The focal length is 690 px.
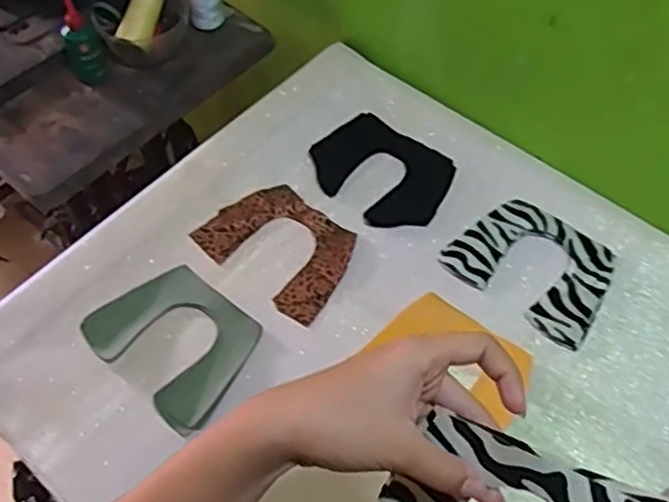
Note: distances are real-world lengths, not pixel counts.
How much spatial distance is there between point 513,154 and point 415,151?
115mm

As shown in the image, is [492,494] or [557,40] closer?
[492,494]

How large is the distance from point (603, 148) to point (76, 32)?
2.051ft

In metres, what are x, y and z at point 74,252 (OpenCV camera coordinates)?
(-0.280, 0.001, 0.727)

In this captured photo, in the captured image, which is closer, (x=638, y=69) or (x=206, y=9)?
(x=638, y=69)

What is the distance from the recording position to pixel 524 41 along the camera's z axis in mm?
734

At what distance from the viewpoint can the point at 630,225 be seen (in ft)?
2.518

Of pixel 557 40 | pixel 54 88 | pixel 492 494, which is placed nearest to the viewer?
pixel 492 494

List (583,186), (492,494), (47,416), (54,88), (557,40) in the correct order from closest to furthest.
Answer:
(492,494) → (47,416) → (557,40) → (583,186) → (54,88)

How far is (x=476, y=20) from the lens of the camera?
0.766m

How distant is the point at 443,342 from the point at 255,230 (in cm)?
43.7

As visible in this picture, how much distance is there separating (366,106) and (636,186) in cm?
31.4

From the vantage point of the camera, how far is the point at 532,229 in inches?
29.59

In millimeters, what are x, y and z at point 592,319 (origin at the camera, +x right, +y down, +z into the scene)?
(249, 66, 694)

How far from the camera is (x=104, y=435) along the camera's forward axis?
24.74 inches

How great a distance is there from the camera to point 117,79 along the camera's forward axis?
0.886m

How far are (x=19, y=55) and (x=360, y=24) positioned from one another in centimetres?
44.6

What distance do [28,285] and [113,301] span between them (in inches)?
3.67

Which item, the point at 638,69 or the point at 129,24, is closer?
the point at 638,69

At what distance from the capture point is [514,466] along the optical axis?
343mm

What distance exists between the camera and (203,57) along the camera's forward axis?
0.883 meters

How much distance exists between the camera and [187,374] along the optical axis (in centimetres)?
65.8

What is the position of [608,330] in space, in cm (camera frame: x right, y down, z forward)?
(26.2, 7.7, 68.8)
